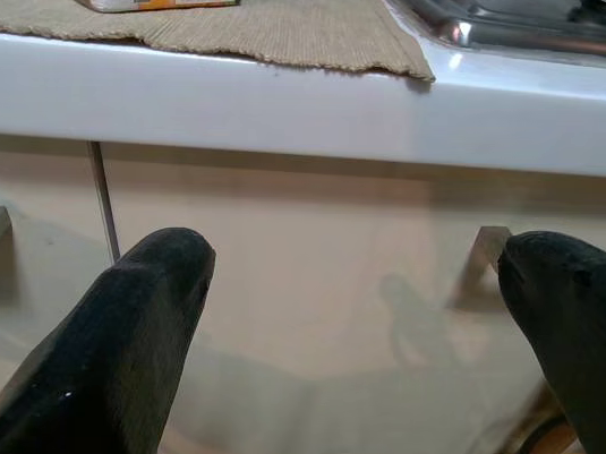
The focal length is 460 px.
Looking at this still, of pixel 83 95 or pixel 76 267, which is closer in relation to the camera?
pixel 83 95

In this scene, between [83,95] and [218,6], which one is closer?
[83,95]

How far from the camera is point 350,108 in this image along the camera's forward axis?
0.17 metres

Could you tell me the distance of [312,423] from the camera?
1.139ft

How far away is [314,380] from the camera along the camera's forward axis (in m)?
0.31

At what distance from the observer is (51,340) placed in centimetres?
6.4

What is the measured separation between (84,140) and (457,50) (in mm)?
169

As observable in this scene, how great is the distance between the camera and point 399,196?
0.711ft

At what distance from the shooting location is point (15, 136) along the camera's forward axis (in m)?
0.19

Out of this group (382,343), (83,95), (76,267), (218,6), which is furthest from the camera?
(382,343)

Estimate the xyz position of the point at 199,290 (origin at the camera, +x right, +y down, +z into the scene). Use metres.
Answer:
(-0.022, 0.013, 0.097)

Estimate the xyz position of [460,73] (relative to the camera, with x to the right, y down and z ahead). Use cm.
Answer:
(6.3, -6.2, 17.6)

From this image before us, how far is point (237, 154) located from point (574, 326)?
15.1cm

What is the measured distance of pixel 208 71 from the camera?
6.34 inches

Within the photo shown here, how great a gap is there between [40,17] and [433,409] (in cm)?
34.0

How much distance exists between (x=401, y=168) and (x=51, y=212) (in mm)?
164

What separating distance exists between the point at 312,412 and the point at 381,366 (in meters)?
0.07

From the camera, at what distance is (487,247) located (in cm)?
23.5

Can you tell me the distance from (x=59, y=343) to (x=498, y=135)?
0.559 ft

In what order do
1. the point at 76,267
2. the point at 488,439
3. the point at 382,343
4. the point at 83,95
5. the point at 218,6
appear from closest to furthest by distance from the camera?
1. the point at 83,95
2. the point at 218,6
3. the point at 76,267
4. the point at 382,343
5. the point at 488,439

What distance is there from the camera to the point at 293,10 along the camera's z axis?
0.22 meters

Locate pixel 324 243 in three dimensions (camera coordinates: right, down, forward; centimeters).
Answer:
(1.1, 0.8, 23.4)
